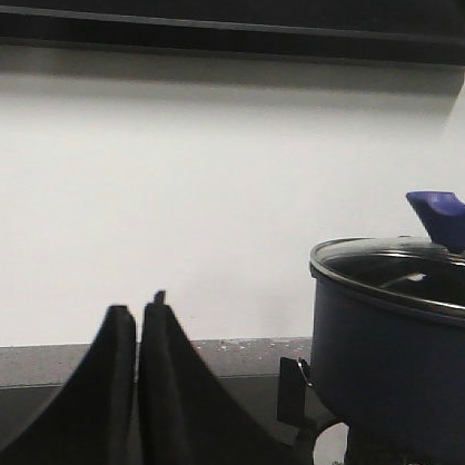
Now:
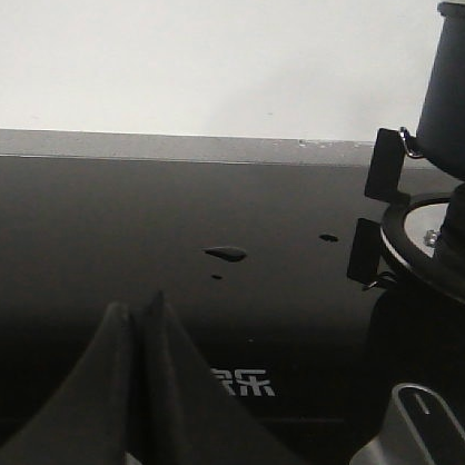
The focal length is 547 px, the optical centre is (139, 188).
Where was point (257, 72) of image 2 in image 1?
[176, 281]
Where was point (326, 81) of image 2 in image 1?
[238, 286]
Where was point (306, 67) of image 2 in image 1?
[219, 274]
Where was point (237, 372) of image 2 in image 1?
out of view
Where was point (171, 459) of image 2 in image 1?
on the gripper
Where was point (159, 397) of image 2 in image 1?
on the gripper
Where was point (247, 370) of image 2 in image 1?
out of view
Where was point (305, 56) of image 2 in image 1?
[217, 265]
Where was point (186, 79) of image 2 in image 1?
[111, 291]
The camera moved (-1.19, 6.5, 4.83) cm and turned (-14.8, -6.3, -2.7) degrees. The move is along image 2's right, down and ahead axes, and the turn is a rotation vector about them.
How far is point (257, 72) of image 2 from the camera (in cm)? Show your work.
Same point in image 1: (176, 281)
Lens distortion: small
Without the rotation = (176, 281) rotated by (14.8, 6.3, 2.7) degrees = (236, 142)
Parallax in y = 142 - 72 = 70 px
Pixels from centre = 142 - 188 = -46 px
Depth = (focal length * move down - pixels from centre * move ahead) / parallax = (547 * 6.5 - (-46) * 4.83) / 70 = (3555.5 - (-222.18)) / 70 = 3777.68 / 70 = 54.0 cm
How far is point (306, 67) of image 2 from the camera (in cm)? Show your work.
Same point in image 1: (219, 274)
Lens distortion: small
Without the rotation = (219, 274) rotated by (14.8, 6.3, 2.7) degrees = (280, 137)
Parallax in y = 137 - 67 = 70 px
Pixels from centre = 137 - 188 = -51 px
Depth = (focal length * move down - pixels from centre * move ahead) / parallax = (547 * 6.5 - (-51) * 4.83) / 70 = (3555.5 - (-246.33)) / 70 = 3801.83 / 70 = 54.3 cm
